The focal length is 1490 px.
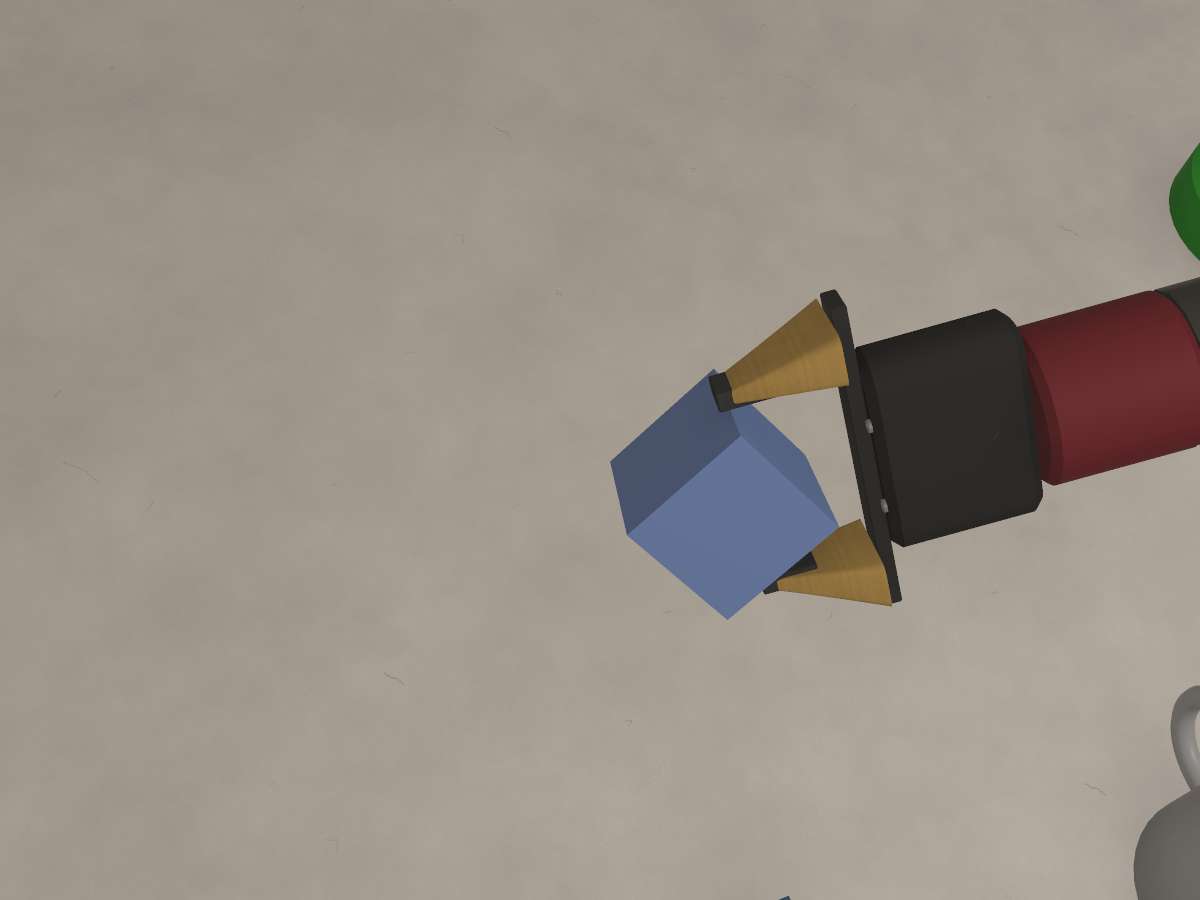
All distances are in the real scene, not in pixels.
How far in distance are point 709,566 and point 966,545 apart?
226mm

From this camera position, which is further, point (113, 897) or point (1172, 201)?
point (1172, 201)

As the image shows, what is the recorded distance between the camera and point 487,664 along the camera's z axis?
2.127 feet

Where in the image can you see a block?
[720,499]

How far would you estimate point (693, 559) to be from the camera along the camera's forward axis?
52.3 cm

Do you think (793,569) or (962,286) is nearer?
(793,569)

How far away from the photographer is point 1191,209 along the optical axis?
79.7 cm

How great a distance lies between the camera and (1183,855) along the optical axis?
0.597m

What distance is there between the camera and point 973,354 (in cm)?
51.1

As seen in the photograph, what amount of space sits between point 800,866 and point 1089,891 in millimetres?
125

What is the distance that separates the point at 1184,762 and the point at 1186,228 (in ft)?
1.009

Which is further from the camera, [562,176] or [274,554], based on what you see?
[562,176]

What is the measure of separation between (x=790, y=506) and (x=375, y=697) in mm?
218

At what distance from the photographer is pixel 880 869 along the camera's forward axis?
626 mm

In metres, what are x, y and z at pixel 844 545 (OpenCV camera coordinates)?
(0.092, 0.036, 0.561)

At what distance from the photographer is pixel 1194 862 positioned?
588 mm

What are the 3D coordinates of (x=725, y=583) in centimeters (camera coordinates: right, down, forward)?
(4.5, 4.7, 52.9)

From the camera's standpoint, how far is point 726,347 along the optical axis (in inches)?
29.29
